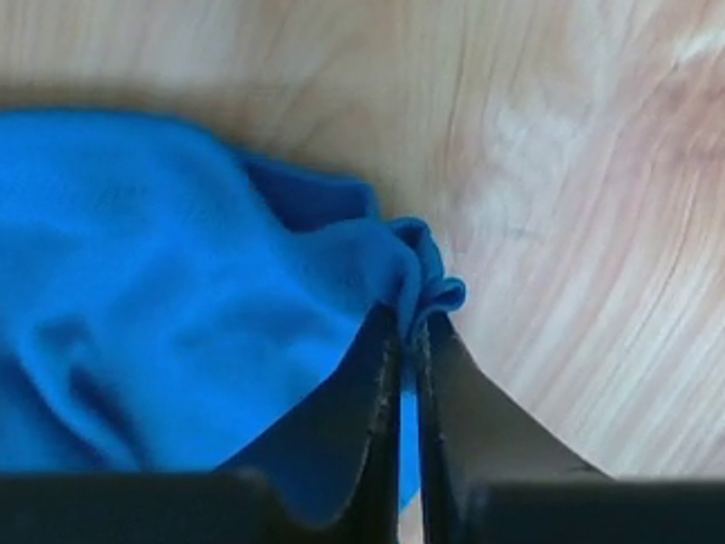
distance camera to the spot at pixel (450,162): 14.0 centimetres.
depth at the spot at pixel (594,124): 13.5 centimetres.
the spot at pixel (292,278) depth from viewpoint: 14.9 centimetres.
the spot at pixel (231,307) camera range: 15.4 centimetres.
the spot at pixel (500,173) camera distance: 14.2 centimetres.
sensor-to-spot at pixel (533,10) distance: 12.2 centimetres.
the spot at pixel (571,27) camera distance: 12.4 centimetres.
